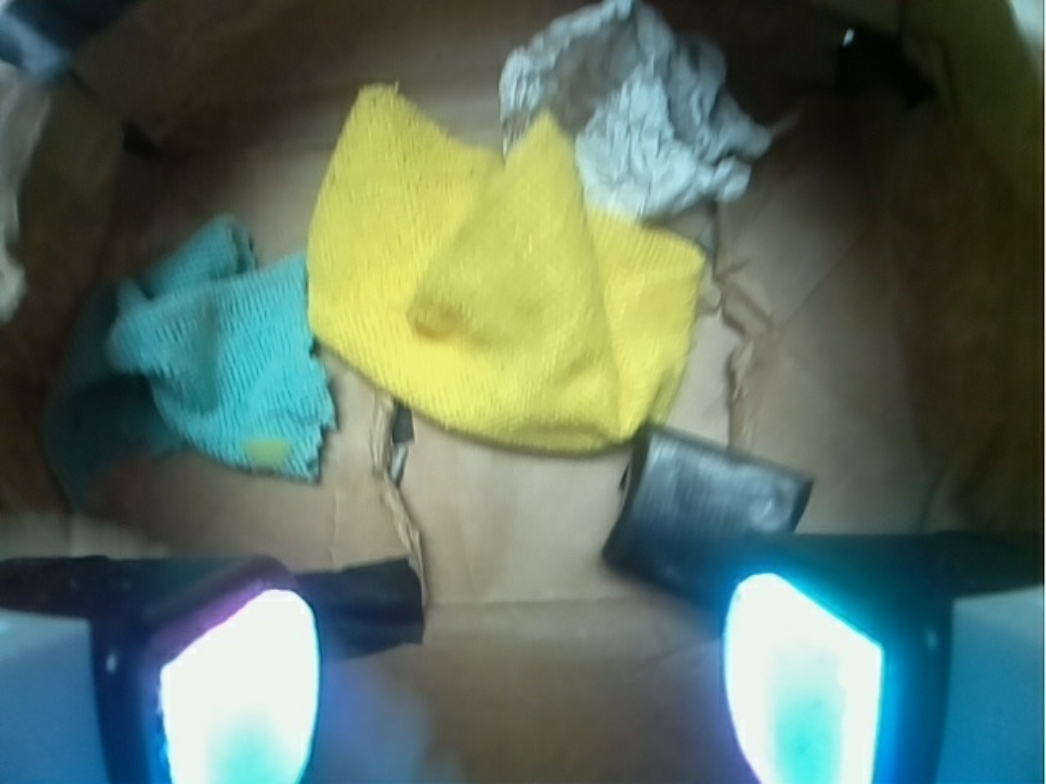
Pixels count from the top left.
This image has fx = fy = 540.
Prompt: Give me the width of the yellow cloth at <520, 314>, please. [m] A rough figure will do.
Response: I'd say 0.08 m.

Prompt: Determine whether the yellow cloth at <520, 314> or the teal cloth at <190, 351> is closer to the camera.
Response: The yellow cloth, I think.

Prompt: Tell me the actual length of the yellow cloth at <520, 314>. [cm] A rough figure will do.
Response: It comes to about 12 cm.

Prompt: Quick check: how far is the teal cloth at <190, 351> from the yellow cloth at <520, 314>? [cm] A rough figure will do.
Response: Approximately 10 cm.

